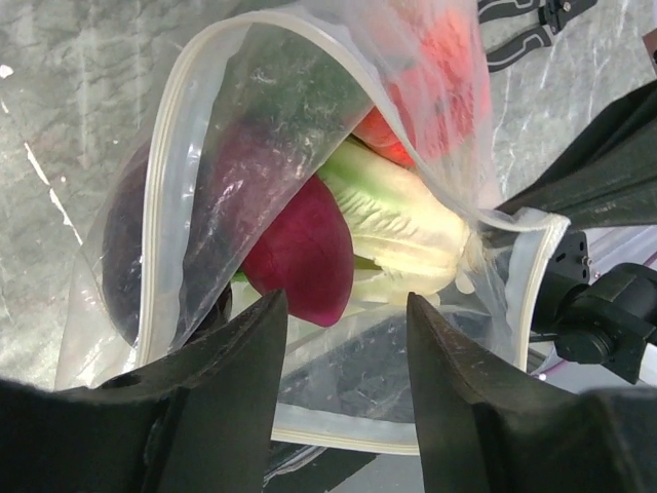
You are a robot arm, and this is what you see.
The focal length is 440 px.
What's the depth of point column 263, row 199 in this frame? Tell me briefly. It's about 14.1 cm away.
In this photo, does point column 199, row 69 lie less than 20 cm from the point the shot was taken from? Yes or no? yes
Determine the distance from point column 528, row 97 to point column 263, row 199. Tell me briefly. Somewhere around 36.1 cm.
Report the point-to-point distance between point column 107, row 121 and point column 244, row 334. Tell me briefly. ~22.6 cm
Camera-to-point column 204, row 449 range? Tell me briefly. 7.4 cm or so.
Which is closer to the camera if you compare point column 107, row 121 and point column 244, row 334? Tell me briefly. Should be point column 244, row 334.
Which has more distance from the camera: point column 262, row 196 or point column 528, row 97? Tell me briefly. Point column 528, row 97, it's more distant.
